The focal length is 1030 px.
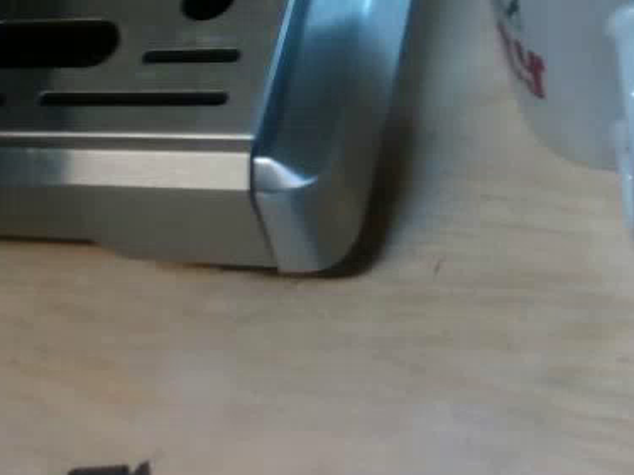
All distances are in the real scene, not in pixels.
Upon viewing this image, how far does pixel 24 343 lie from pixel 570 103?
207 mm

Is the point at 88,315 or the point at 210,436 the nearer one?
the point at 210,436

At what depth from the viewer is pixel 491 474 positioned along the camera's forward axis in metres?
0.302

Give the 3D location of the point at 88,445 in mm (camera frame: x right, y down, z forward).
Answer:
(-75, 69, 350)

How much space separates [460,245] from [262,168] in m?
0.074

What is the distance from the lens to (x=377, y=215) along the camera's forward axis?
358 millimetres

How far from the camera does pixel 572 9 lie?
269 millimetres

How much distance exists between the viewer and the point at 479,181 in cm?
35.2

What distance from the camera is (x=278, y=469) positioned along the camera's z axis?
325 mm

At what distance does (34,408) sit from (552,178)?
19.3 centimetres

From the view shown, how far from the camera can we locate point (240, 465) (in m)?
0.329

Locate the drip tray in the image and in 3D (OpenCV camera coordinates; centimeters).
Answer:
(338, 66), at (0.7, -5.3, 32.6)

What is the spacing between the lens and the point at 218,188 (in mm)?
319

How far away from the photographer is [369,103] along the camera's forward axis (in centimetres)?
33.4

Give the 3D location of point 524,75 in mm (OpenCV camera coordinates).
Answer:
(63, -49, 312)

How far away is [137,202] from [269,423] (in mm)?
82

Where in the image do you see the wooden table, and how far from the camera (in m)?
(416, 371), 0.326 m

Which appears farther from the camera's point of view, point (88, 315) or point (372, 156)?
point (88, 315)
